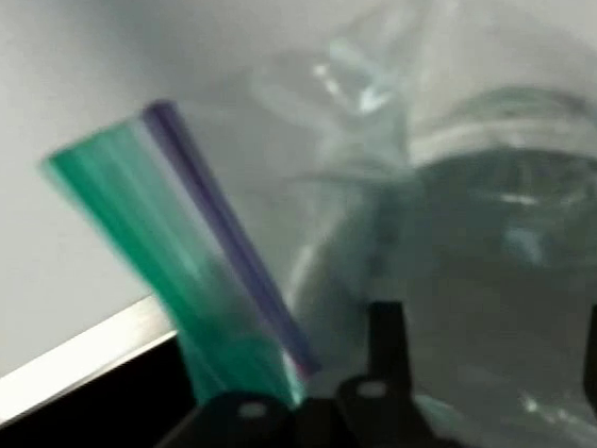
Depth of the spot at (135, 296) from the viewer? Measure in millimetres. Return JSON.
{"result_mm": 299}

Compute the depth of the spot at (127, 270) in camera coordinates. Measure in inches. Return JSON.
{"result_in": 11.7}

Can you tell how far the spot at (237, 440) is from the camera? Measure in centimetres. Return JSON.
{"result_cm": 11.0}

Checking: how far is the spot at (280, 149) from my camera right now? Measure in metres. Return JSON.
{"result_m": 0.263}

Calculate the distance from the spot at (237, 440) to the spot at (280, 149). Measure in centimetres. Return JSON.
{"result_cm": 16.2}

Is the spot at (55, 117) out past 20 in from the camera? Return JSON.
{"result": false}

